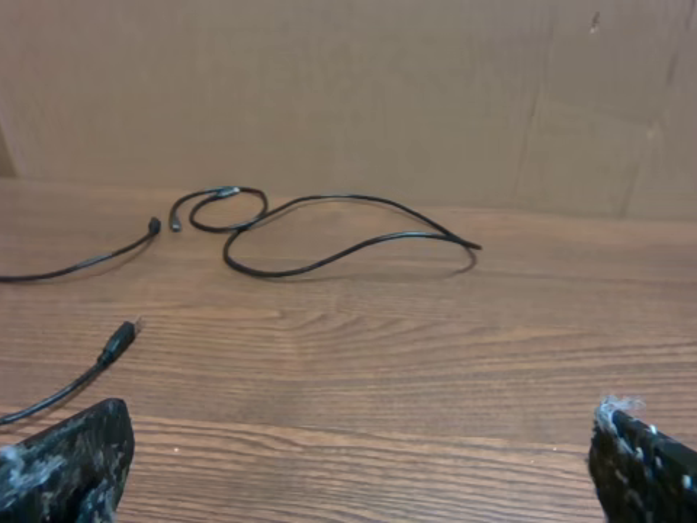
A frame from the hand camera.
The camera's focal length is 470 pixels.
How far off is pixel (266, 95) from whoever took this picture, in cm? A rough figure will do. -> 57 cm
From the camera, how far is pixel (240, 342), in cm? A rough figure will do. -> 37 cm
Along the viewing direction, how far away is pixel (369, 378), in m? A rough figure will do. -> 0.34 m
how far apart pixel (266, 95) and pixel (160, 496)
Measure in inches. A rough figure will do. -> 18 in
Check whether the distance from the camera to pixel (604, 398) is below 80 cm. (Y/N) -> Y
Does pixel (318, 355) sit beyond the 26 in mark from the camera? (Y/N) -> N
